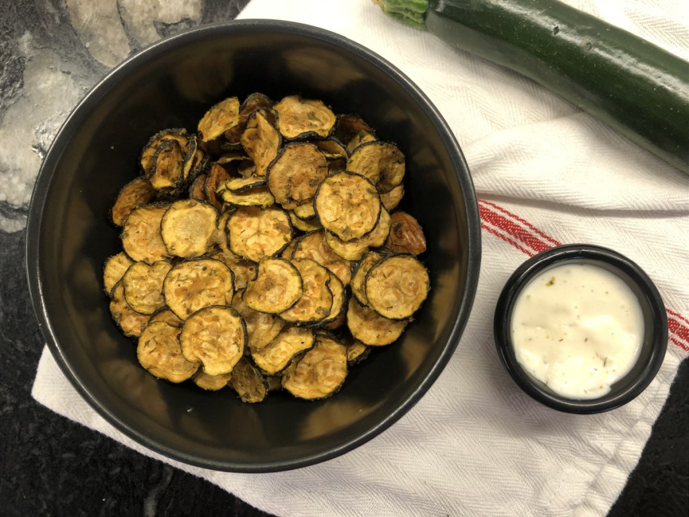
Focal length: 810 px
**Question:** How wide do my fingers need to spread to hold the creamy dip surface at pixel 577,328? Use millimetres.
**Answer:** Just about 58 mm.

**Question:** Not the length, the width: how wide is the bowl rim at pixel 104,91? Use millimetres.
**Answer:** The bowl rim at pixel 104,91: about 176 mm.

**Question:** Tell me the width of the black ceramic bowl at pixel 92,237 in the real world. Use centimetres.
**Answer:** 18.4 cm

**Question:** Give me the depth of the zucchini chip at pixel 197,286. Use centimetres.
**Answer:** The depth is 34.1 cm.

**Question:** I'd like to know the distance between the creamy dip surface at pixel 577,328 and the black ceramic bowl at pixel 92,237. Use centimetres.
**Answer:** Approximately 21.2 cm.

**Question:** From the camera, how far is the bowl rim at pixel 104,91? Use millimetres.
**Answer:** Looks like 322 mm.

